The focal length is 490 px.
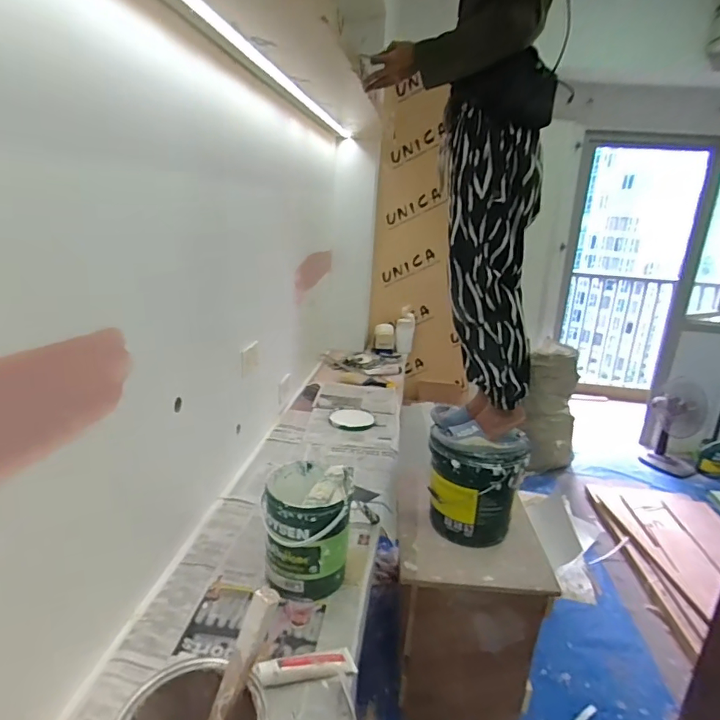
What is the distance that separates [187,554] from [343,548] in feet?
1.22

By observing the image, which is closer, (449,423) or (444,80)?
(444,80)

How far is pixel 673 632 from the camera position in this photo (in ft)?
7.27

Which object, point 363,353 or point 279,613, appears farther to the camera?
point 363,353

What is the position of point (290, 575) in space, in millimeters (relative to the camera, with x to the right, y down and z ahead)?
(-135, 421, 951)

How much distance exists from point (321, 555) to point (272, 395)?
906 millimetres

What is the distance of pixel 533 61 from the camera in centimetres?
121.3

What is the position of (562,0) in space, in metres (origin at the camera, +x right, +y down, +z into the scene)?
(0.468, -0.830, 1.126)

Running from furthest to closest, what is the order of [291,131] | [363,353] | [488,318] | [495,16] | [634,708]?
[363,353]
[634,708]
[291,131]
[488,318]
[495,16]

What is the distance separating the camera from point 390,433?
5.827 ft

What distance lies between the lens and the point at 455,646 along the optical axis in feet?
5.03

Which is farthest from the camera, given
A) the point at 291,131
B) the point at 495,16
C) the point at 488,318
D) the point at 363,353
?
the point at 363,353

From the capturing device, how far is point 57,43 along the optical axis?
806 mm

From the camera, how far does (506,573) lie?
150.0cm

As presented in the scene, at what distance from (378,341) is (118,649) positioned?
2.10 meters

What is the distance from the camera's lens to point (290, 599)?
3.197 ft

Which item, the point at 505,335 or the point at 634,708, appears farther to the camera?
the point at 634,708

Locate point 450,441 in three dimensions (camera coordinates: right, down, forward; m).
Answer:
(0.281, 0.255, 1.521)

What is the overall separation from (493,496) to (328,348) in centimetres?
144.0

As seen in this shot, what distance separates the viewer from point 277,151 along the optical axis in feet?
4.98

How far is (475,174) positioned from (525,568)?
117.2 centimetres

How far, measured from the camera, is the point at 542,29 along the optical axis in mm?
1175

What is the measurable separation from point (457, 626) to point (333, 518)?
869 millimetres
